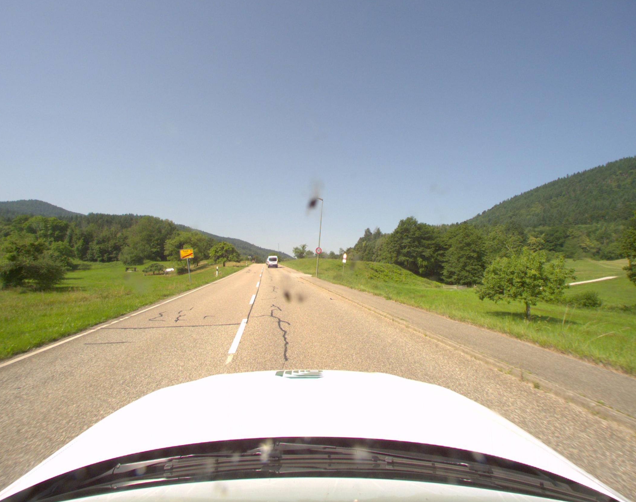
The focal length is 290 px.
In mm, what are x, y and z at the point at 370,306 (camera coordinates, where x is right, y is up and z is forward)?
(1591, -1740, 9260)

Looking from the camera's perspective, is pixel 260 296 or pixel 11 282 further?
pixel 11 282

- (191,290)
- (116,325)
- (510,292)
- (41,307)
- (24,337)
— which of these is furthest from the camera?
(510,292)

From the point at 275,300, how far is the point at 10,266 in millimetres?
44955

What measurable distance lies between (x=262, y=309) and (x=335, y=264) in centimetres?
5042

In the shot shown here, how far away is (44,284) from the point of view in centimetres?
4132

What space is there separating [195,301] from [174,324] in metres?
4.64

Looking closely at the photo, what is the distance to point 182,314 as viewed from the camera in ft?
27.9

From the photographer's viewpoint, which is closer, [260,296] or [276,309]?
[276,309]

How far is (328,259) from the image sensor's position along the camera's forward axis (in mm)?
62689

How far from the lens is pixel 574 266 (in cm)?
2094

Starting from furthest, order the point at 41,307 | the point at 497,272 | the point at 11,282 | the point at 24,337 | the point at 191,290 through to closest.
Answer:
the point at 11,282
the point at 497,272
the point at 191,290
the point at 41,307
the point at 24,337

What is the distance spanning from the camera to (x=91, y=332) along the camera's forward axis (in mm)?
6222

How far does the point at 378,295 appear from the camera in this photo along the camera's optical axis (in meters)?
12.6

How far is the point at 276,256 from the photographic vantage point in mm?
59026

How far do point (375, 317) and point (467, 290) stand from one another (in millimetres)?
54248

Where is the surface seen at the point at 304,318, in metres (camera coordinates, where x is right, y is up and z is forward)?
(-0.39, -1.79, 7.78)

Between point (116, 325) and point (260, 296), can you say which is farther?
point (260, 296)

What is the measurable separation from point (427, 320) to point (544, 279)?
63.4 feet

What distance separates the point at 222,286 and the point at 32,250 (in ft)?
140

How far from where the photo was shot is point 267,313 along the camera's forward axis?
28.0 feet

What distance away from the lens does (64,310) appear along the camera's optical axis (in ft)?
28.7

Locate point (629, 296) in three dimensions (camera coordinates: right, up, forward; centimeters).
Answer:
(4859, -705, 4970)
